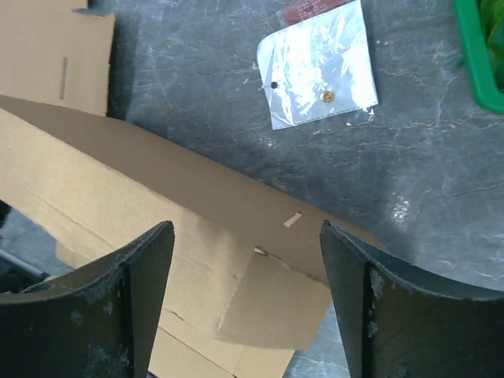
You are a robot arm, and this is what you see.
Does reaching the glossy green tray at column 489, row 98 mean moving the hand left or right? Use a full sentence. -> Aligning the TCP with the glossy green tray requires a shift to the right.
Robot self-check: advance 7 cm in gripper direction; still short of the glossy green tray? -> Yes
